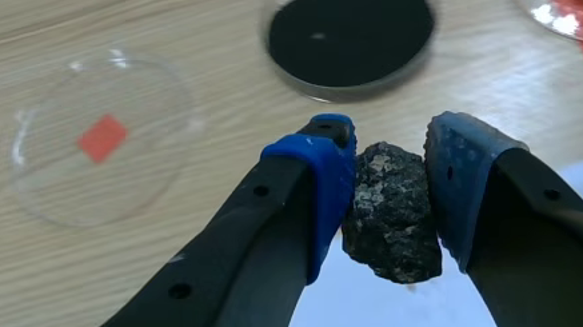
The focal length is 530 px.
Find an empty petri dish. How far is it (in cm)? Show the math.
Position in the image: (103, 138)
Edge pixels: (32, 211), (171, 72)
Size in pixels = √((171 - 32)² + (211 - 72)²) = 197 px
True size ≈ 9.1 cm
Distance from the camera = focal length × true size / size in pixels = 530 × 9.1 / 197 = 24.5 cm
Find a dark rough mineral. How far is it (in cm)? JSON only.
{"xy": [392, 215], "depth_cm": 13.5}
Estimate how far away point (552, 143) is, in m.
0.22
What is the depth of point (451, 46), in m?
0.25
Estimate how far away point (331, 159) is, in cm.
12.2
